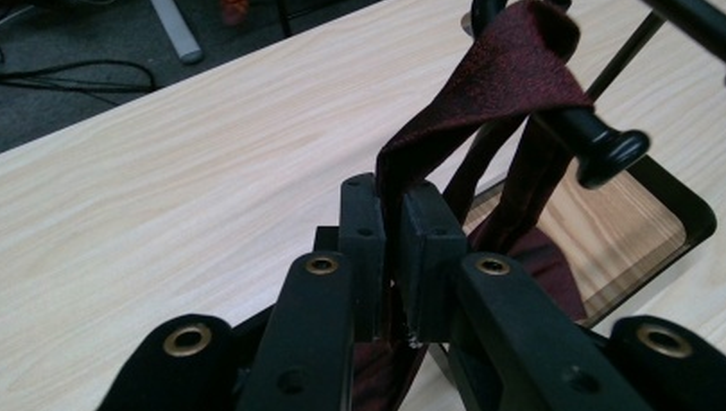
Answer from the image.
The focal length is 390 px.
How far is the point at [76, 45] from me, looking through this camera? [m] 1.282m or so.
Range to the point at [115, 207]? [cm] 27.3cm, roughly.
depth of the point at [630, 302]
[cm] The camera is 25.0cm from the point at [630, 302].
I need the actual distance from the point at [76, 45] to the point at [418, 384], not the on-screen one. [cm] It comes to 159.1cm.
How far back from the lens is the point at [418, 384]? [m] Somewhere near 0.222m.
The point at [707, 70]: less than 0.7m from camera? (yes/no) Yes
